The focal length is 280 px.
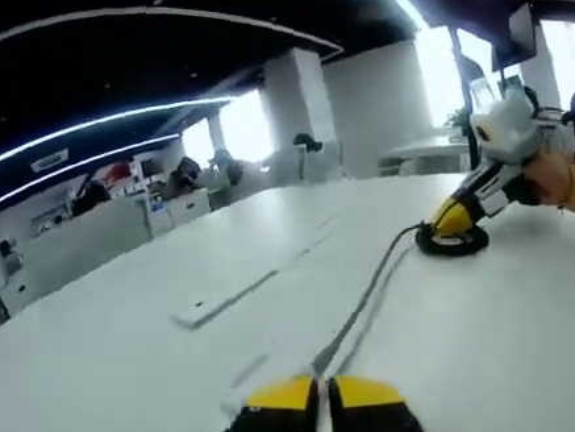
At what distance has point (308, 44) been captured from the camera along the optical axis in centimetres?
430.9

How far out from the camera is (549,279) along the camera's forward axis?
0.161 metres

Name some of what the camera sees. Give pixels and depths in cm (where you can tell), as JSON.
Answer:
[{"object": "cable", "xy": [361, 310]}, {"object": "coil", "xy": [453, 245], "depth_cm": 26.8}, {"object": "strip", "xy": [229, 302], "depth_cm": 29.3}]

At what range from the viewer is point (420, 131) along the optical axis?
14.292 ft

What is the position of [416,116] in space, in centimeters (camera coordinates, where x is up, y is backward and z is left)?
(182.8, -433.7, -221.2)

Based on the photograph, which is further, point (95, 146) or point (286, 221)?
point (95, 146)

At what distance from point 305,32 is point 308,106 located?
130.8 centimetres

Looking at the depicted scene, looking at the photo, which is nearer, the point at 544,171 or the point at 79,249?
the point at 544,171

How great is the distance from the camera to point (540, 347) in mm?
107

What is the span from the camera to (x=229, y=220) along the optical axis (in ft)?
2.547

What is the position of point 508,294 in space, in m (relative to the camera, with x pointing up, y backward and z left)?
(-0.060, -0.169, -0.182)

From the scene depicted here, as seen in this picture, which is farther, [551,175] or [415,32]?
[415,32]

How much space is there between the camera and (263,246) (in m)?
0.461

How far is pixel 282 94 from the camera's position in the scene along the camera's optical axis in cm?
464.3

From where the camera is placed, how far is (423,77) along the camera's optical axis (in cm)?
406.2

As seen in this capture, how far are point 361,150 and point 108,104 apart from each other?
15.211 feet

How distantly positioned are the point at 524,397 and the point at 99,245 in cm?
106.9

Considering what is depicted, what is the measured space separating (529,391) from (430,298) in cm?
12.4
